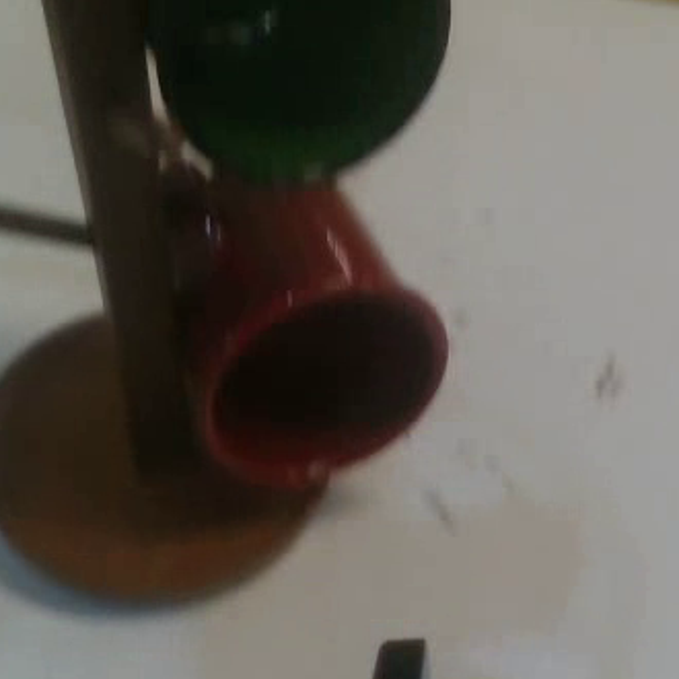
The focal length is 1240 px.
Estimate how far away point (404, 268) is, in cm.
62.7
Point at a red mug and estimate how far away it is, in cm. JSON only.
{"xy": [315, 361], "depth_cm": 53.3}
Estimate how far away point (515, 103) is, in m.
0.71
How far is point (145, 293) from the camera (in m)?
0.44
